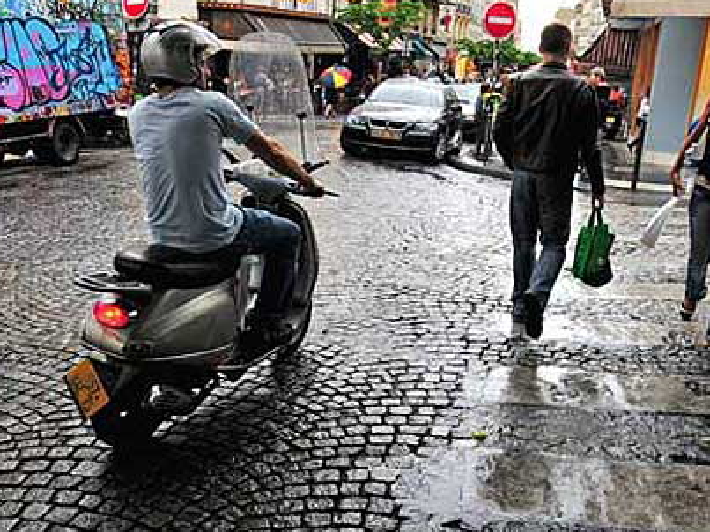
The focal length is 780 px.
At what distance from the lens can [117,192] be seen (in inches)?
416

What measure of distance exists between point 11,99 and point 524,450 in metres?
10.8

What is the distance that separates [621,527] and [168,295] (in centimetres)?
213

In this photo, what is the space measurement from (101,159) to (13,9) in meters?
2.96

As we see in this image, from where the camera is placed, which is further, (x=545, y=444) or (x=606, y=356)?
(x=606, y=356)

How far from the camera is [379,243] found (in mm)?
8056

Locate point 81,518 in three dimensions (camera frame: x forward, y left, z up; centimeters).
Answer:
(315, 109, -101)

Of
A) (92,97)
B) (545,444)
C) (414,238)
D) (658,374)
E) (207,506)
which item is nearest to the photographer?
(207,506)

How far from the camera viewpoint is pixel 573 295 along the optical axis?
21.2ft

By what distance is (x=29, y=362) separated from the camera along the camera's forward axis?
4.72 m

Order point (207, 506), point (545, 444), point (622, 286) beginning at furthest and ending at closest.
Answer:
point (622, 286) → point (545, 444) → point (207, 506)

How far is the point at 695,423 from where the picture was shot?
4091 millimetres

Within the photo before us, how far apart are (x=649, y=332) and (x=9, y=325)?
442cm

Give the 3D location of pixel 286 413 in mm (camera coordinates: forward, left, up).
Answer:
(4142, 362, -774)

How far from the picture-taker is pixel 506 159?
5.40 m

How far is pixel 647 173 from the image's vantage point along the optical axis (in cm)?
1463

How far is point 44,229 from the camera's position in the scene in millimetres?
8174

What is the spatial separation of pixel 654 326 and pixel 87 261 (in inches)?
187

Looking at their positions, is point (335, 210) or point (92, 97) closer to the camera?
point (335, 210)

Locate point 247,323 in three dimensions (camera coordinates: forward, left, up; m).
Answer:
(4.26, 0.58, -0.31)

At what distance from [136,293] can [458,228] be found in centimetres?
612

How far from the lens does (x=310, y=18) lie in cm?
3427
